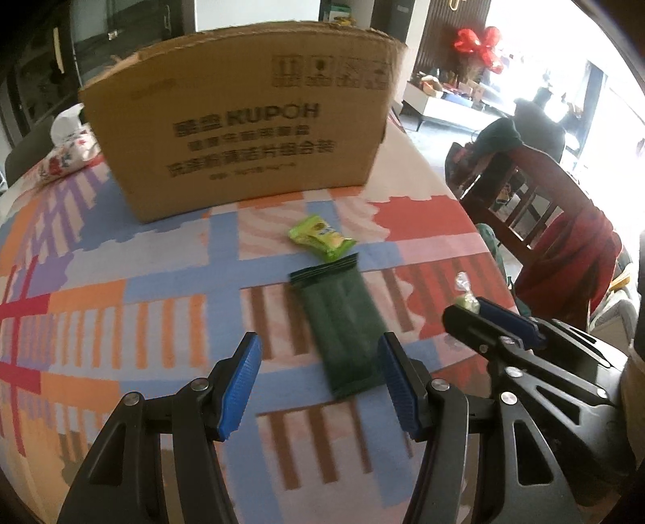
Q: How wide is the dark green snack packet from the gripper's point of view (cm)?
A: Just about 5 centimetres.
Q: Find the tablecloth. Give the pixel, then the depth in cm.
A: 120,258, 17 centimetres
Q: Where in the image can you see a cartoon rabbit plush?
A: I can't see the cartoon rabbit plush here.
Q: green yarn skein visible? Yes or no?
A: no
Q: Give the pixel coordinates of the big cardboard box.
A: 241,133
